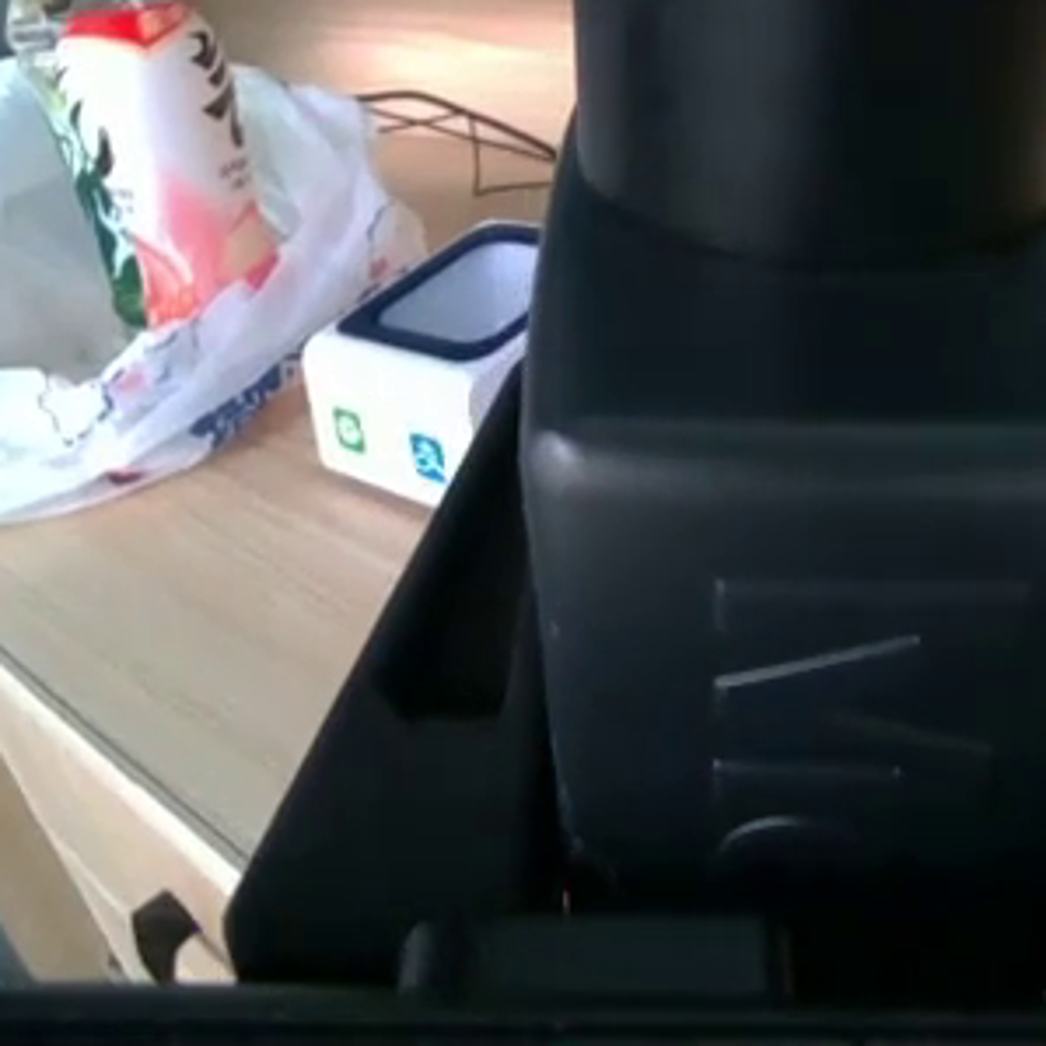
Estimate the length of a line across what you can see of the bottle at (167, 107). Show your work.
Real size ≈ 6.9 cm
Endpoints: (71, 132), (233, 90)
Size in pixels = √((233 - 71)² + (132 - 90)²) = 167 px
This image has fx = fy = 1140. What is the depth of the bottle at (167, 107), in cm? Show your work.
Distance from the camera = focal length × real size / size in pixels = 1140 × 6.9 / 167 = 47.1 cm
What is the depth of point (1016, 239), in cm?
7.0
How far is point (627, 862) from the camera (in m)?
0.074
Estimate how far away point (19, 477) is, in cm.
47.0
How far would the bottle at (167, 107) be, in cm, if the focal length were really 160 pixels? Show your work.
Distance from the camera = focal length × real size / size in pixels = 160 × 6.9 / 167 = 6.6 cm
